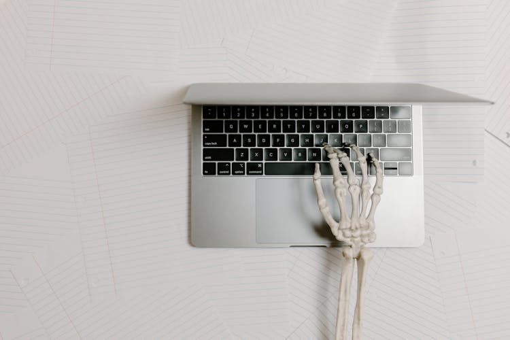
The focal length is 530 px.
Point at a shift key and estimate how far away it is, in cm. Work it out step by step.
Location: (395, 154)
Edges: (381, 154), (411, 155)
Size in pixels = sqrt((411 - 381)^2 + (155 - 154)^2) = 30 px
Physical size ≈ 3.7 cm
Depth = focal length * physical size / size in pixels = 530 * 3.7 / 30 = 65.4 cm
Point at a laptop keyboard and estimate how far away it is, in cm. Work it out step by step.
Location: (302, 138)
Edges: (202, 140), (410, 136)
Size in pixels = sqrt((410 - 202)^2 + (140 - 136)^2) = 208 px
Physical size ≈ 26.0 cm
Depth = focal length * physical size / size in pixels = 530 * 26.0 / 208 = 66.2 cm
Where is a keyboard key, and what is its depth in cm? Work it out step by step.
Location: (298, 168)
Edges: (264, 168), (345, 171)
Size in pixels = sqrt((345 - 264)^2 + (171 - 168)^2) = 81 px
Physical size ≈ 10.0 cm
Depth = focal length * physical size / size in pixels = 530 * 10.0 / 81 = 65.4 cm
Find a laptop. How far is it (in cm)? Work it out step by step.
Location: (287, 151)
Edges: (192, 175), (489, 102)
Size in pixels = sqrt((489 - 192)^2 + (175 - 102)^2) = 306 px
Physical size ≈ 38.0 cm
Depth = focal length * physical size / size in pixels = 530 * 38.0 / 306 = 65.8 cm
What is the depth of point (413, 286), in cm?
66.5
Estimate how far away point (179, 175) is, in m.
0.674
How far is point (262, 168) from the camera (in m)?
0.657
